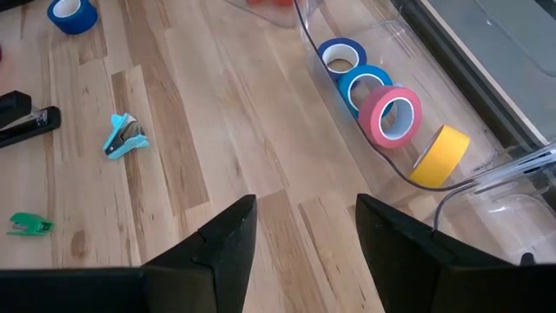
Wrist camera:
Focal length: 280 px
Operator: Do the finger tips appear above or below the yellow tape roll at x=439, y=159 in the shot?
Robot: below
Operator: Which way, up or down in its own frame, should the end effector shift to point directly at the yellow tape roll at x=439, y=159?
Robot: down
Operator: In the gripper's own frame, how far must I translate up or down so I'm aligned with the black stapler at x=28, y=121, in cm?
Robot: 2.8 centimetres down
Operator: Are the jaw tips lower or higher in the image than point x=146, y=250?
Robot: higher
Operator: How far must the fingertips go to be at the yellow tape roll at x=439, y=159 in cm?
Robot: 18.6 centimetres
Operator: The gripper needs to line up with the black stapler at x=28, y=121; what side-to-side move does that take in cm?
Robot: 33.8 centimetres to the left
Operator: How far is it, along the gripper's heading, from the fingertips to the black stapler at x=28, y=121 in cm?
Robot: 25.6 centimetres
